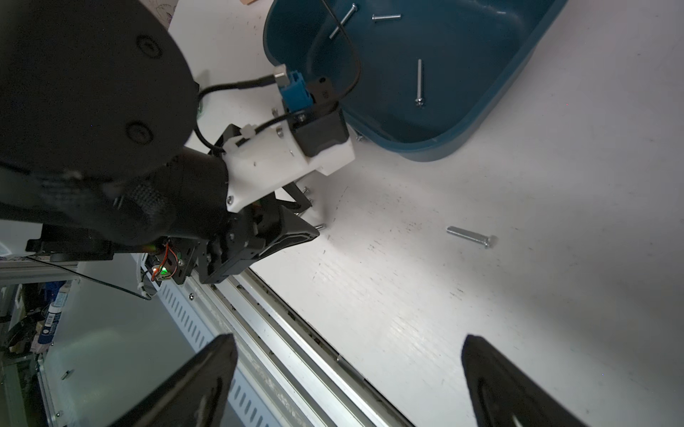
* **camera depth of the point at (574, 95) (cm):** 18.0
* **straight-line distance the thicker screw at (470, 236) to the point at (580, 157) (cm):** 9.2
* **the point at (580, 157) distance to camera (cm):** 17.5
* **closer to camera (the point at (65, 381) vs the point at (343, 238)):** point at (343, 238)
* **deeper of the point at (229, 323) and the thicker screw at (470, 236):** point at (229, 323)
* **dist the point at (396, 199) to the point at (343, 238) (cm):** 6.7
* **the point at (174, 27) depth estimate (cm):** 49.2
* **depth reading for the point at (396, 199) (cm):** 23.4
